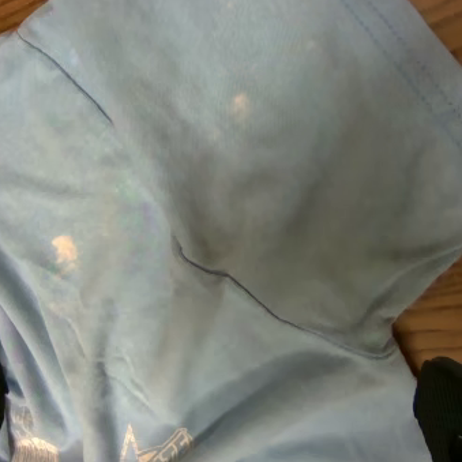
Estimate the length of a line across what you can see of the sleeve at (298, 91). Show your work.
Actual span ≈ 11.8 cm
Endpoints: (165, 205), (405, 1)
Span in the image = √((405 - 165)² + (205 - 1)²) = 315 px
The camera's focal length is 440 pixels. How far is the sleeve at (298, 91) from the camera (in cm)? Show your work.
Distance from the camera = focal length × actual span / span in the image = 440 × 11.8 / 315 = 16.5 cm
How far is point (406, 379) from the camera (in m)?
0.189
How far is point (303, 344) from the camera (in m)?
0.197
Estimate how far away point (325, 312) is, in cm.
19.0
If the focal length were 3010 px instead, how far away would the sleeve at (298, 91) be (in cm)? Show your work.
Distance from the camera = focal length × actual span / span in the image = 3010 × 11.8 / 315 = 112.8 cm
